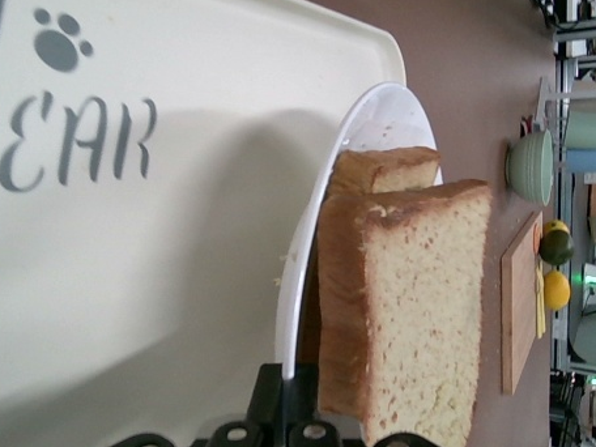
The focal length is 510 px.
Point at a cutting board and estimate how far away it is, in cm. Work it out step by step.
Position in the image: (519, 260)
Edges: (515, 389), (522, 226)
Apparent span = sqrt((522 - 515)**2 + (389 - 226)**2) = 163 px
True span ~ 27.8 cm
Distance = focal length * true span / apparent span = 510 * 27.8 / 163 = 87.0 cm
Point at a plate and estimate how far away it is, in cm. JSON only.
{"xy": [386, 120], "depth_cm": 25.1}
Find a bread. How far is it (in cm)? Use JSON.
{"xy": [400, 254], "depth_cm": 17.8}
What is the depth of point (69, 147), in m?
0.166
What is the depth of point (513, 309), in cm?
80.6
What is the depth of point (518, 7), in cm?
84.6
